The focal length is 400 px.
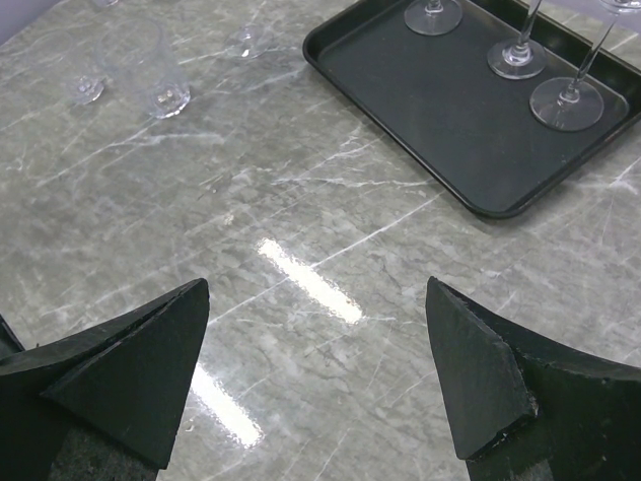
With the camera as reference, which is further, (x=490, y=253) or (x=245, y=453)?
(x=490, y=253)

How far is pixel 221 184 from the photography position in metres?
0.460

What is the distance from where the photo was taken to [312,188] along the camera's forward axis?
437mm

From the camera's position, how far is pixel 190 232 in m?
0.441

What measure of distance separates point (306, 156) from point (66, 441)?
0.406 metres

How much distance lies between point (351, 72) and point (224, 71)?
173mm

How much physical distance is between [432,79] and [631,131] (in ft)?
0.705

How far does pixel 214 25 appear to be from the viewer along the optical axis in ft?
1.901

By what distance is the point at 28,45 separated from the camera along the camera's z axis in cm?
64.0

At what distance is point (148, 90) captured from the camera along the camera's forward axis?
0.488m

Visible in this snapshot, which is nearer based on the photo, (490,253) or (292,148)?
(490,253)

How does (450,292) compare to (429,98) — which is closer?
(450,292)

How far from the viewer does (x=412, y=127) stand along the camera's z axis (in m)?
0.446

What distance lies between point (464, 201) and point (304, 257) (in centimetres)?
16.6

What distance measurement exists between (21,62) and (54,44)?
5.6cm

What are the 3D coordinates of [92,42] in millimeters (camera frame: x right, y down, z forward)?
(-351, -306, 615)

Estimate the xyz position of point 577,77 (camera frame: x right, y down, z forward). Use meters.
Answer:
(0.260, -0.165, 0.393)

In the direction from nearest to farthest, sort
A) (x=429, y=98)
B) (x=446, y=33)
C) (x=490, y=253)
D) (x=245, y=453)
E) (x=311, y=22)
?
(x=245, y=453)
(x=490, y=253)
(x=429, y=98)
(x=446, y=33)
(x=311, y=22)

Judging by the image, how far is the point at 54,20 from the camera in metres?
0.657

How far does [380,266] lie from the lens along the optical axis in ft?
1.270

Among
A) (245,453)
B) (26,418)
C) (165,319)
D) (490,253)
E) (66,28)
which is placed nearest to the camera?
(26,418)

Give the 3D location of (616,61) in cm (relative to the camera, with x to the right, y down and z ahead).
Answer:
(31.2, -18.9, 40.9)

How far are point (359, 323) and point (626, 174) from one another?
0.301 m
